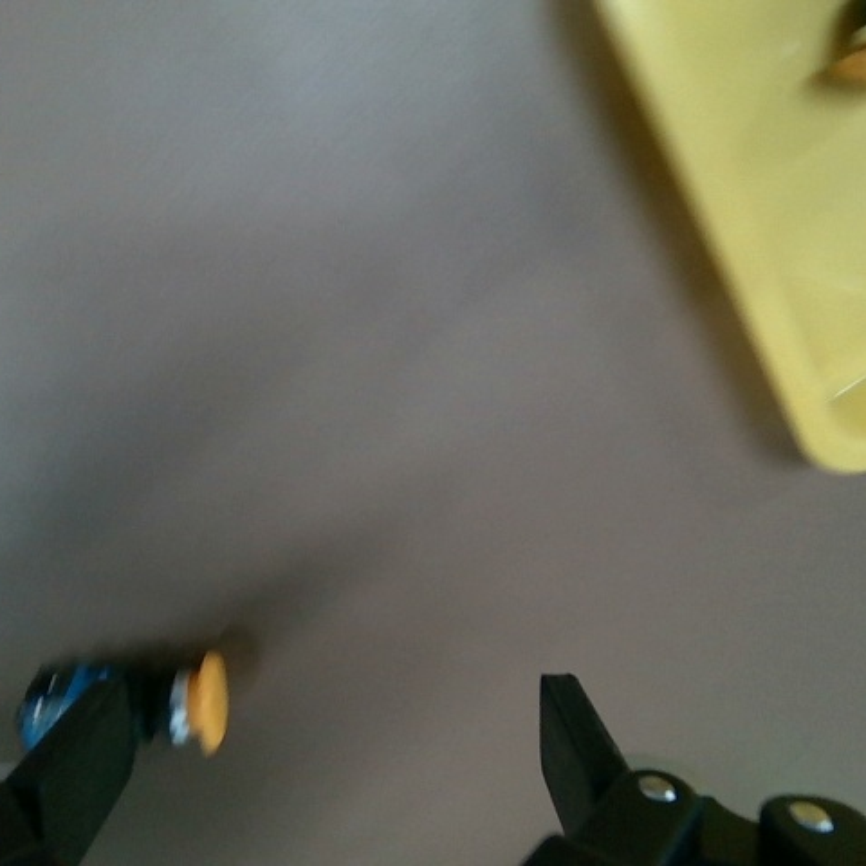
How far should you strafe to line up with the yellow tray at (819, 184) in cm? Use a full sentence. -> The left/right displacement of the yellow tray relative to the tool tip is 19.3 centimeters right.
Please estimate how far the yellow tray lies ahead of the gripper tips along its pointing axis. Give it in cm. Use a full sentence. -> Along where the gripper points, the separation between its tips and the yellow tray is 13.8 centimeters.
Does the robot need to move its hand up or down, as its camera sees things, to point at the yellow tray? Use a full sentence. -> Seen from the hand camera, aiming at the yellow tray calls for a shift up.
